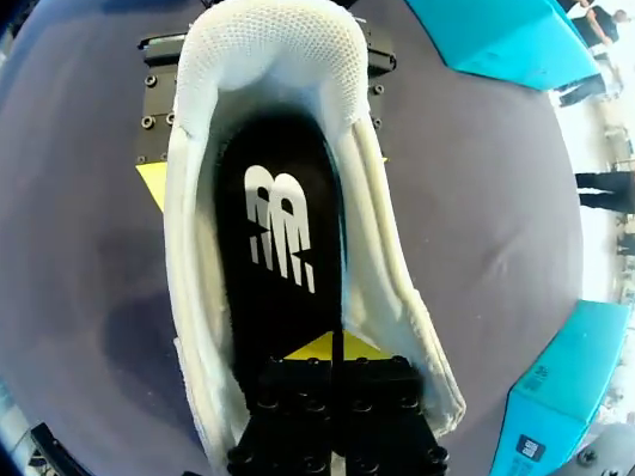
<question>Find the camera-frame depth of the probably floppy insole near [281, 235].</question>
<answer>Approx. 10.9 cm</answer>
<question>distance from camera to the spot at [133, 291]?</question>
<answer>Approx. 12.9 cm</answer>
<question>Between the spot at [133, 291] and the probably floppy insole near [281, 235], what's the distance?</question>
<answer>Approx. 11.3 cm</answer>
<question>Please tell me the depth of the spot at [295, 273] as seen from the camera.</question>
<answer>Approx. 10.9 cm</answer>
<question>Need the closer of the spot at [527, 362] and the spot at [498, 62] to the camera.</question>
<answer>The spot at [498, 62]</answer>
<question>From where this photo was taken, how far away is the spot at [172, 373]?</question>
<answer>Approx. 13.4 cm</answer>
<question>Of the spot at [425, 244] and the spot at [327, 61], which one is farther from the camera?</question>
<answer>The spot at [425, 244]</answer>
